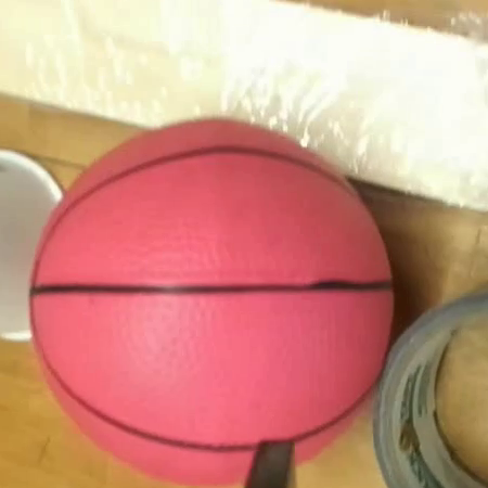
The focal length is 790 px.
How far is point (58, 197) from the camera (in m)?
0.36
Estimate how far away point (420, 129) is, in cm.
27.1
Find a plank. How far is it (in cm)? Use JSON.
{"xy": [141, 48], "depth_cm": 29.4}
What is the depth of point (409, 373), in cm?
26.6
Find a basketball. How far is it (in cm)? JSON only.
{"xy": [213, 305], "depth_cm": 21.9}
